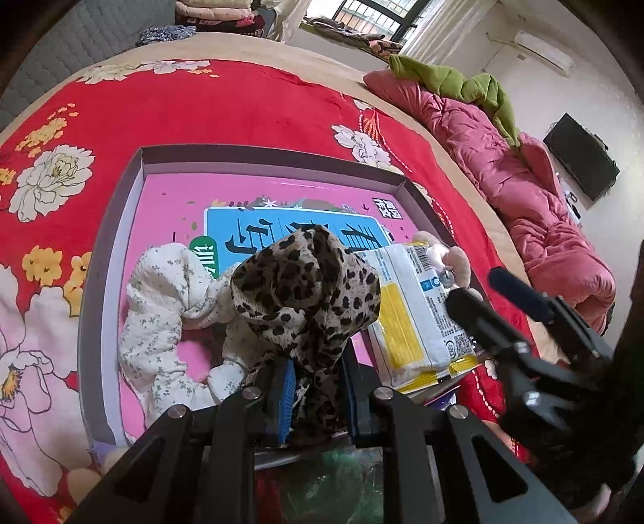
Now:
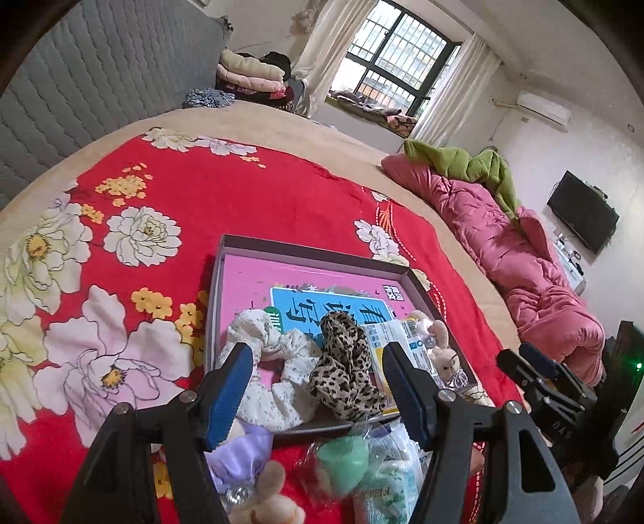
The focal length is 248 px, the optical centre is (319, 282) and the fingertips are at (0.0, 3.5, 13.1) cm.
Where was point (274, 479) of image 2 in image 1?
out of view
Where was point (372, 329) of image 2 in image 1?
[363, 259]
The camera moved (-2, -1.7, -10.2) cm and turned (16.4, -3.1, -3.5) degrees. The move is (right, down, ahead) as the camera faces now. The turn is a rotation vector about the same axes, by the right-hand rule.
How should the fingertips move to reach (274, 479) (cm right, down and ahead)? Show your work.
In image 1: out of view, so can't triangulate
Depth ≈ 11.7 cm
Right of the camera ≈ -2.8 cm
Down from the camera ≈ 12.3 cm
Offset = (right, down, depth) − fingertips = (-2.8, 12.3, 11.7) − (0.0, 3.5, 13.1) = (-2.8, 8.8, -1.4) cm
Would closing now pinch that exact spot? no
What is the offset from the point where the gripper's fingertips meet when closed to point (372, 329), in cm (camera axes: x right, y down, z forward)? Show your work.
In image 1: (363, 259)
Lens distortion: small
Corrected for the turn = (363, 259) rotated by (-16.4, 3.1, 3.5) degrees = (377, 334)
Disparity in x = 377 − 372 = 5 px, too small to triangulate
Depth ≈ 27.9 cm
Right of the camera ≈ 6.1 cm
Down from the camera ≈ 5.5 cm
Offset = (right, down, depth) − fingertips = (6.1, 5.5, 27.9) − (0.0, 3.5, 13.1) = (6.1, 2.0, 14.8) cm
Would closing now pinch that exact spot? no
